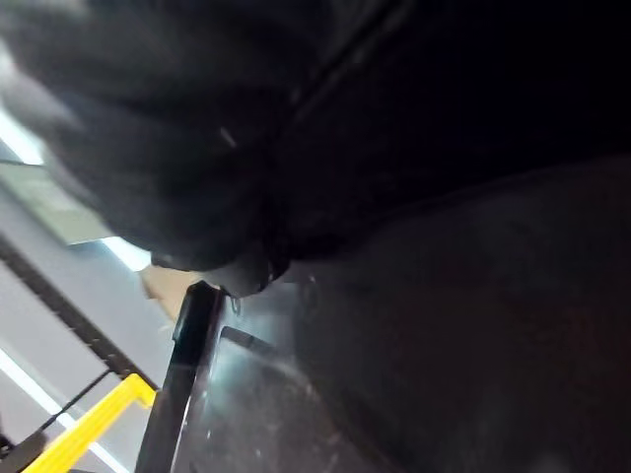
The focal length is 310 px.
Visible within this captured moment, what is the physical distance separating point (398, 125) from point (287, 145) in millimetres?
28

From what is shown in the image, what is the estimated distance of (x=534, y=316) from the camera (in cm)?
6.6

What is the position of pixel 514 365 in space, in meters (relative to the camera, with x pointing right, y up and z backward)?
(0.045, -0.024, -0.066)

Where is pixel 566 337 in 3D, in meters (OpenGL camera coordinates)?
(0.051, -0.016, -0.059)

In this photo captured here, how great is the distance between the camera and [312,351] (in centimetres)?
12.4

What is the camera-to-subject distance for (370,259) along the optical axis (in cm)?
11.1

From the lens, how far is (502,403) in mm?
65

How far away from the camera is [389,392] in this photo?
0.09m

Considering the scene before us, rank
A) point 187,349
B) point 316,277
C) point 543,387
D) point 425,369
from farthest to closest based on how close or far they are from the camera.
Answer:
point 187,349, point 316,277, point 425,369, point 543,387

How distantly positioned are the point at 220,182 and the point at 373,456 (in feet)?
0.29

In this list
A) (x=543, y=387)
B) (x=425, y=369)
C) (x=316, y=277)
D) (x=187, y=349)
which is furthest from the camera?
(x=187, y=349)

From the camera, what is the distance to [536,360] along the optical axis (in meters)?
0.06

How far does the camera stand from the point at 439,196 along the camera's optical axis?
0.10 metres

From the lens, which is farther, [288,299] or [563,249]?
[288,299]

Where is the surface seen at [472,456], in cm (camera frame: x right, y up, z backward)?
(4.3, -5.1, -7.8)

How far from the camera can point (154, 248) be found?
88 millimetres

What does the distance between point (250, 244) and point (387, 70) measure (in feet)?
0.20

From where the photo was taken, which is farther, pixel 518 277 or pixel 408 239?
pixel 408 239

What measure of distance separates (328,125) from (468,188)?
4.4cm

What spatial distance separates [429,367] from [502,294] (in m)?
0.03

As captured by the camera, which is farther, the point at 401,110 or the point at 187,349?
the point at 187,349

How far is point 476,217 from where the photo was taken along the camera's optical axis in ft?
0.27

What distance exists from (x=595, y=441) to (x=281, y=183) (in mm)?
90
